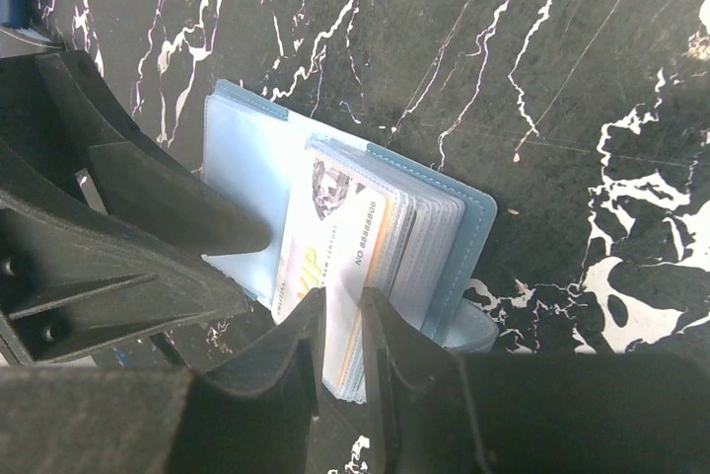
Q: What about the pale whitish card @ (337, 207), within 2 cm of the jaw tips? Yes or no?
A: No.
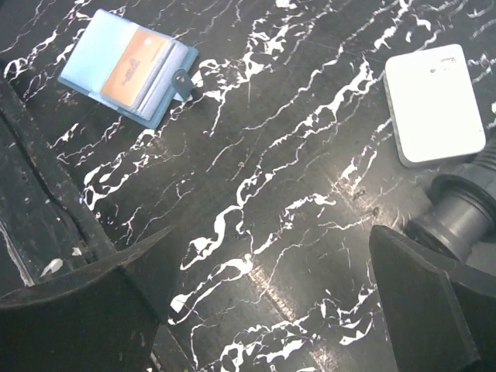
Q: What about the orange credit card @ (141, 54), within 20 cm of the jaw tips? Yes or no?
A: No.
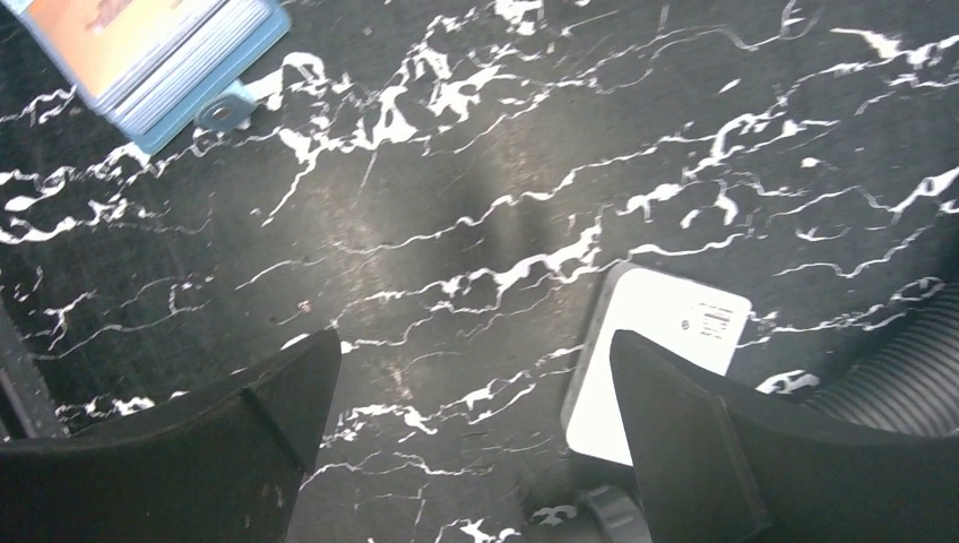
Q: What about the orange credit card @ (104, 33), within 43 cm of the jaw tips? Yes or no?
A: Yes.
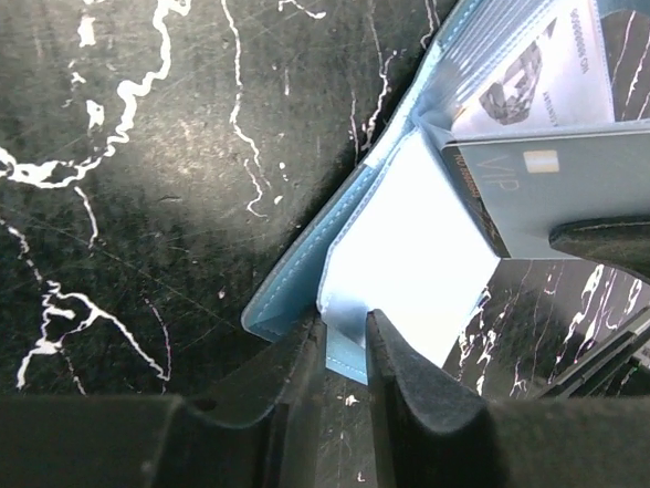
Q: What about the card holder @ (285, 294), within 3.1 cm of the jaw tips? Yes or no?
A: Yes.
